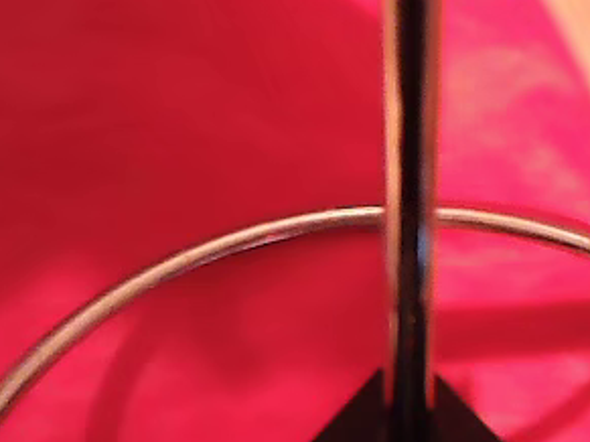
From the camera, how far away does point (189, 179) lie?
177 mm

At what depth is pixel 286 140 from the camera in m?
0.178

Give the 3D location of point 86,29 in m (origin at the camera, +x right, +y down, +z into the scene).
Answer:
(-0.038, -0.035, 0.173)

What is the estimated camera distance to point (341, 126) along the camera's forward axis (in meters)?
0.179

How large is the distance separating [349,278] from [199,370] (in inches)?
1.33

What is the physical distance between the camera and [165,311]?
0.584 ft

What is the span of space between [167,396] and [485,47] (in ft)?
0.304

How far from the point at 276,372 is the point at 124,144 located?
0.052 meters

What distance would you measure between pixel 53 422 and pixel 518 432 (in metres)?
0.092

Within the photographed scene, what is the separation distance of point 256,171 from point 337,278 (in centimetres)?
2.6

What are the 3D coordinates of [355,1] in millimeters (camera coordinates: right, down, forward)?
(12, -43, 178)

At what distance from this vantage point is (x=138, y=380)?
7.03 inches

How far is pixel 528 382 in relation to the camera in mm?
187

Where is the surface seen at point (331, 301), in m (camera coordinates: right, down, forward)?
(0.007, 0.016, 0.181)

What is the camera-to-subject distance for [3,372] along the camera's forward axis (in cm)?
17.6

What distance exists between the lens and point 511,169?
0.183 meters

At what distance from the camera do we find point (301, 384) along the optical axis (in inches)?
7.16

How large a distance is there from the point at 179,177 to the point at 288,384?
46mm
